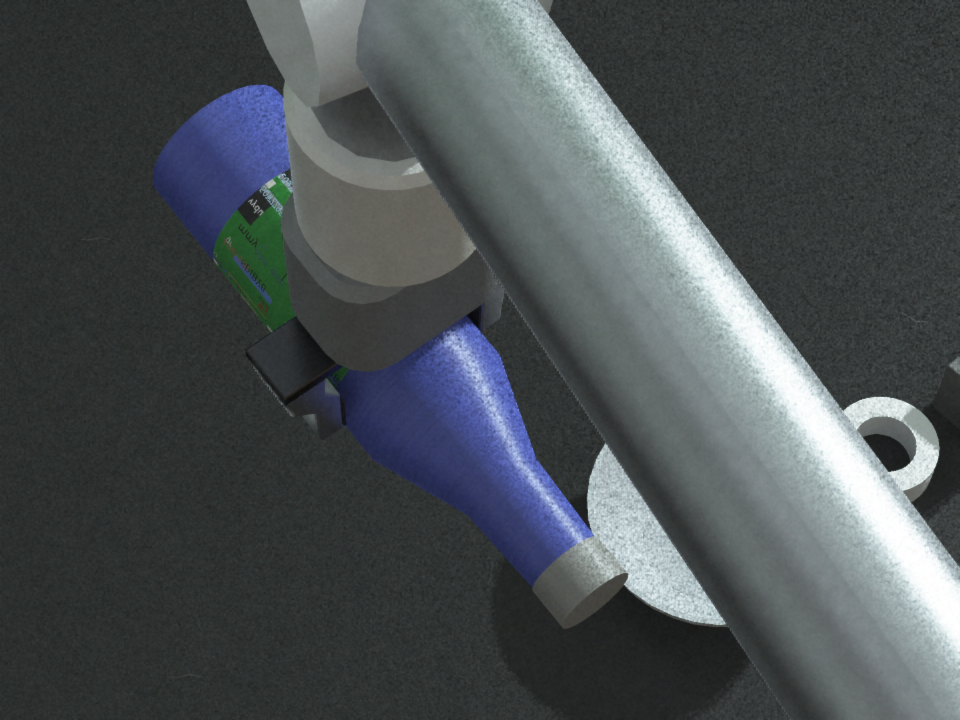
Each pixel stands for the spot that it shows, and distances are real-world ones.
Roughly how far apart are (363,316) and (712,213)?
1.833ft

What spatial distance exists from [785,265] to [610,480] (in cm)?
17.8

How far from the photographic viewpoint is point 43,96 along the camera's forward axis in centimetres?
130.2

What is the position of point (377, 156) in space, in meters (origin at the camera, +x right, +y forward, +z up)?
(-0.029, 0.663, 0.058)

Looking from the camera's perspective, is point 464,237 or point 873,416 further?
point 873,416

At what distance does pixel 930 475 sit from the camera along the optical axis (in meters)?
1.166

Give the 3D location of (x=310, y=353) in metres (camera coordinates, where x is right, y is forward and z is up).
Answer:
(-0.057, 0.781, 0.002)

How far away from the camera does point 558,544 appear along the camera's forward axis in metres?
0.808

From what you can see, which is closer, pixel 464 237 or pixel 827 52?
pixel 464 237

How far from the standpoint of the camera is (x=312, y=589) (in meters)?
1.149

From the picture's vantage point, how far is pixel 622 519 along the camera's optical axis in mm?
1154

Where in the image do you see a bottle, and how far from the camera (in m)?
(408, 404), 0.816 m

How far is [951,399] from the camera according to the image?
118.5 centimetres

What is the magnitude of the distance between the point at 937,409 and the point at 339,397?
1.580ft

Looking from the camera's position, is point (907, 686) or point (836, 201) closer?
point (907, 686)

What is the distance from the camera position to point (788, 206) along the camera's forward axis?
49.90 inches

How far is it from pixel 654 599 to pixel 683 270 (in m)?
0.621

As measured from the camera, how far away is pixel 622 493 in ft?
3.799
